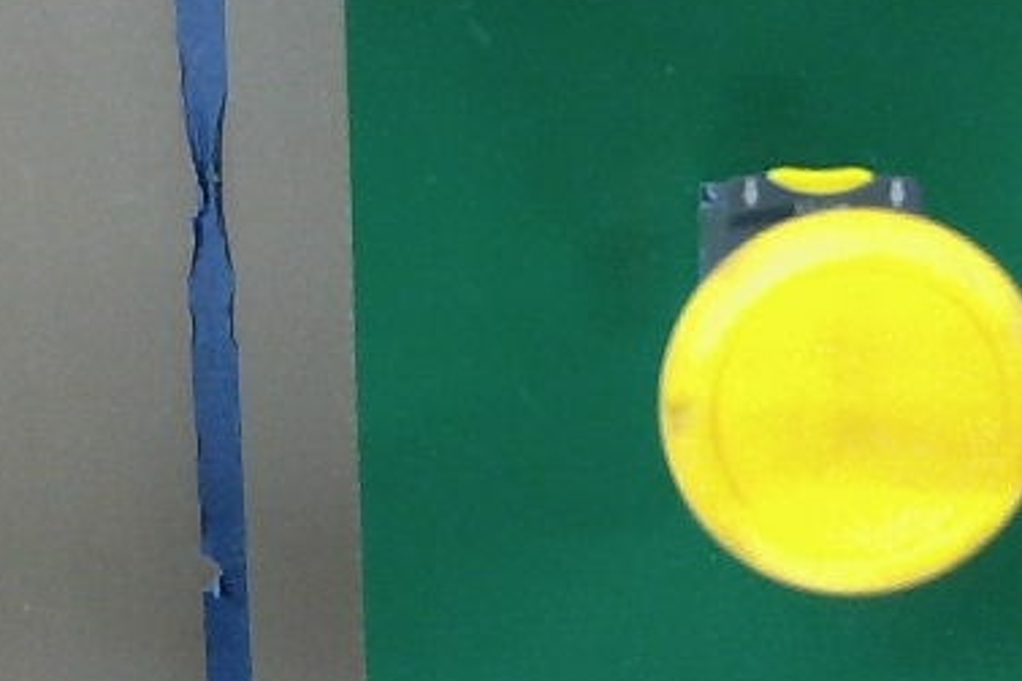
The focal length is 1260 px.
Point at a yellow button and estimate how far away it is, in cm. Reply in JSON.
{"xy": [852, 402], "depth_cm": 14.8}
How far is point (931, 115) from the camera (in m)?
0.19
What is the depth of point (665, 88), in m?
0.19
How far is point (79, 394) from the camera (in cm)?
27.2
